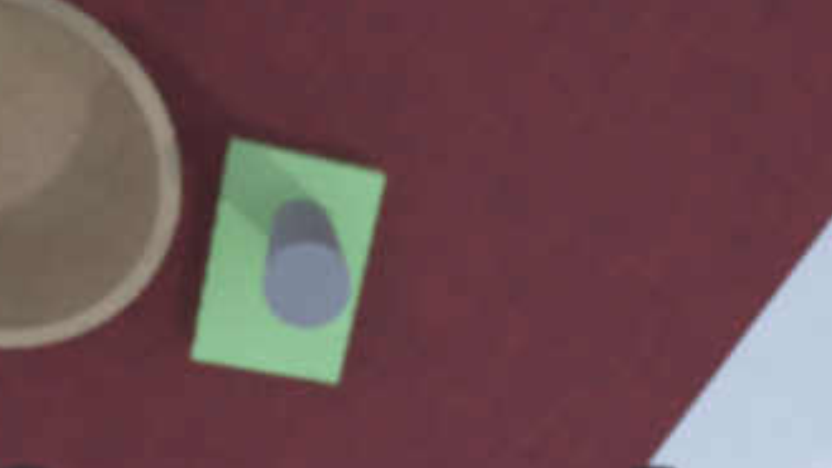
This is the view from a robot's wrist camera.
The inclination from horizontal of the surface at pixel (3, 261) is 59°.
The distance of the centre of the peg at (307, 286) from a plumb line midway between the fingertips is 0.02 m.
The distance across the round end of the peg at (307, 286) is 0.02 m.
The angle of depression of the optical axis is 76°.
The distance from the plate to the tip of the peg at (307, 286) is 0.07 m.
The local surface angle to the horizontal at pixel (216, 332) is 0°.
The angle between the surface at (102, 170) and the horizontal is 0°.
